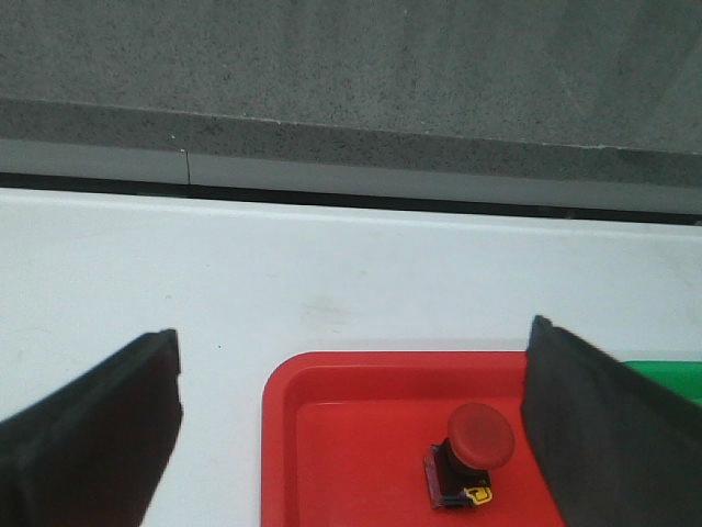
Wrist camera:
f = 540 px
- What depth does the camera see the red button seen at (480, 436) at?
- Approx. 306 mm
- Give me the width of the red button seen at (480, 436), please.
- Approx. 37 mm
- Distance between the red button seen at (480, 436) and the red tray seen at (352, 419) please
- Approx. 107 mm
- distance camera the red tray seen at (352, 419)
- Approx. 382 mm
